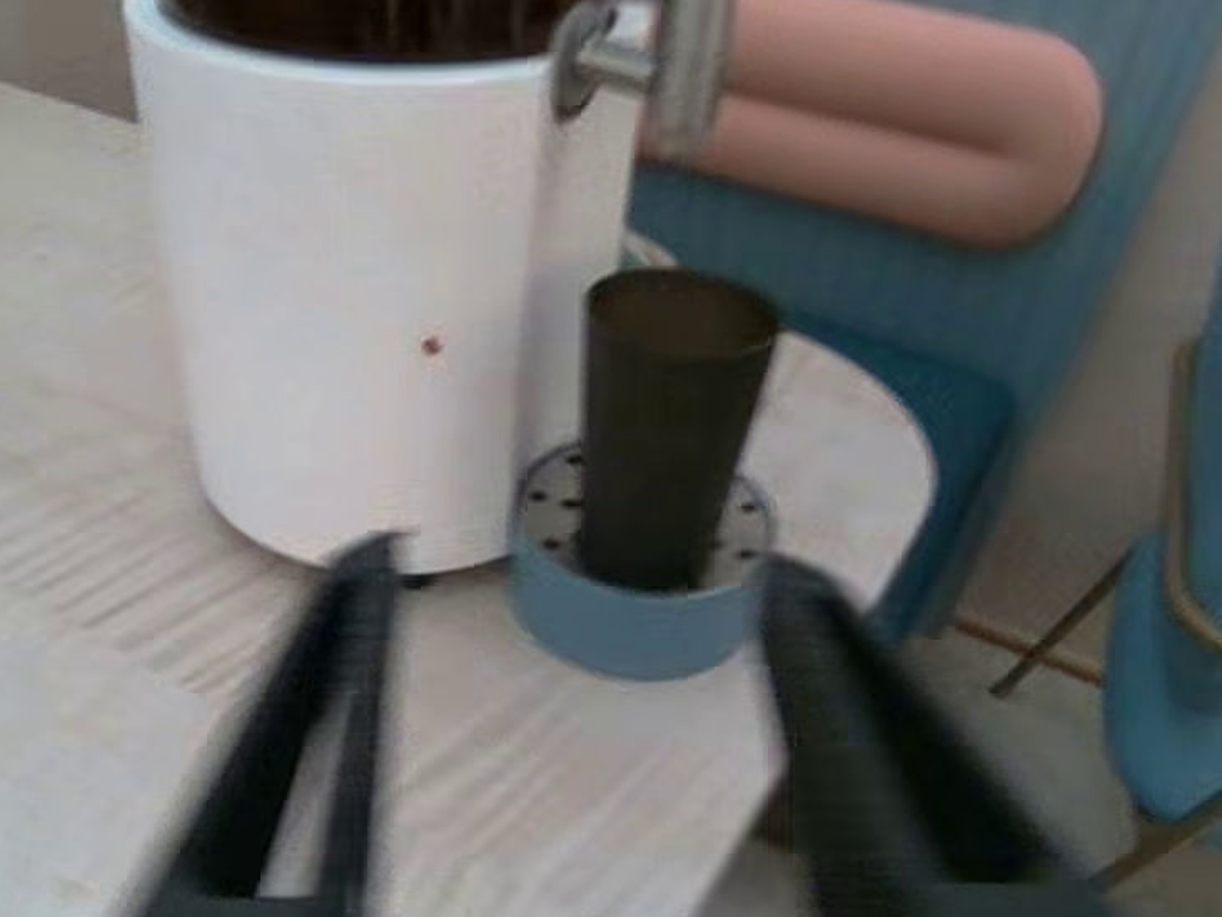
Could you tell me how long the cup seen at (648, 379) is in the real world, in cm? Leave out the unit.
=> 13.6
How wide is the cup seen at (648, 379) where the fingers would close on it, in cm? Leave out the unit.
=> 6.6
